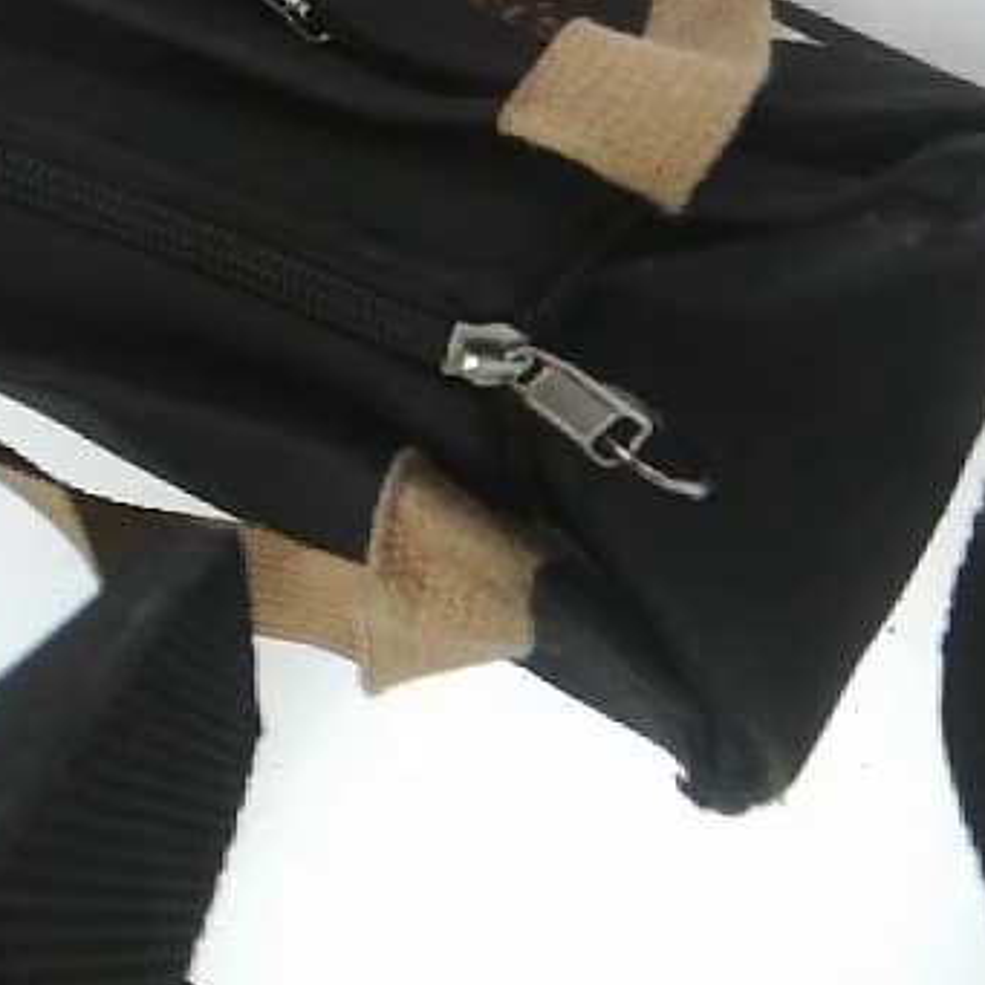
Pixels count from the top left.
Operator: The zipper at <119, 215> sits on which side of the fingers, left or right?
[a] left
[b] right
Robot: a
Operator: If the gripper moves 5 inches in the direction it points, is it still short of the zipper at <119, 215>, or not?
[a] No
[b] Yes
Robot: a
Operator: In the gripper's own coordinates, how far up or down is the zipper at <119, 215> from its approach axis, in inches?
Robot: up by 0.5 inches
